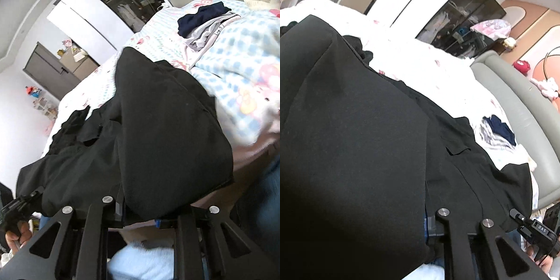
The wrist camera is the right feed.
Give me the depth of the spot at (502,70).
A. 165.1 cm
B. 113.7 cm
B
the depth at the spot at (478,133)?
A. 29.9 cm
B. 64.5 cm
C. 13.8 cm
B
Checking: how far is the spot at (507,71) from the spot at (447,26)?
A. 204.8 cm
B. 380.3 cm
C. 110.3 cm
C
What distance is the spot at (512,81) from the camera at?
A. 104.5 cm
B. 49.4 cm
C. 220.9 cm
A
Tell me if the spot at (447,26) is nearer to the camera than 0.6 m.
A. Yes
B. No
B
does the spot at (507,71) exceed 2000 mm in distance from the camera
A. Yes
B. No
B
